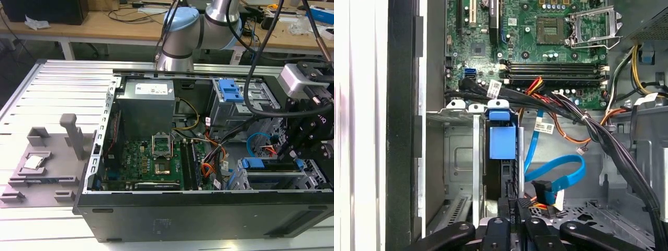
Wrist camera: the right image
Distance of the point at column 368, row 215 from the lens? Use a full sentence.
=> The camera's distance to the point at column 368, row 215 comes out to 32.3 centimetres.
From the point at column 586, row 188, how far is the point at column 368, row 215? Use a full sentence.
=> A string stretched from the point at column 586, row 188 to the point at column 368, row 215 would measure 34.8 centimetres.
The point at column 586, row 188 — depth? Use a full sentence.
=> The picture puts the point at column 586, row 188 at a depth of 32.8 centimetres.
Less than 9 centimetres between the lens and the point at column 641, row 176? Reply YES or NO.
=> NO
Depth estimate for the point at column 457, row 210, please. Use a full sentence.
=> From where the picture was taken, the point at column 457, row 210 is about 25.5 centimetres away.
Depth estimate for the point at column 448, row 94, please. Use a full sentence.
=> The distance from the camera to the point at column 448, row 94 is 27.5 centimetres.
